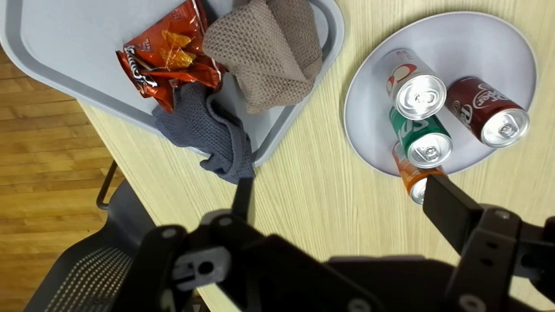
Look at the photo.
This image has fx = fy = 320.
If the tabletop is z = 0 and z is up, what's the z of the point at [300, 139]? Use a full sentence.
The point at [300, 139] is 0.0 centimeters above the tabletop.

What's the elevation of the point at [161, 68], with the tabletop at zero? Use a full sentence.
Relative to the tabletop, the height of the point at [161, 68] is 6.1 centimeters.

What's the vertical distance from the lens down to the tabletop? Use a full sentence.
The camera is 44.4 centimeters above the tabletop.

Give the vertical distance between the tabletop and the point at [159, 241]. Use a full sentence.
Relative to the tabletop, the height of the point at [159, 241] is 37.8 centimeters.

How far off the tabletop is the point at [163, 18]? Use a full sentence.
Measured up from the tabletop, the point at [163, 18] is at 1.5 centimeters.

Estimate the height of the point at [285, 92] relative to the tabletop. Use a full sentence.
Relative to the tabletop, the height of the point at [285, 92] is 8.2 centimeters.

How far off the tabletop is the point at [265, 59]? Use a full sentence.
The point at [265, 59] is 10.2 centimeters above the tabletop.

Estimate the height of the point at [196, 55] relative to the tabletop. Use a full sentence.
The point at [196, 55] is 4.6 centimeters above the tabletop.

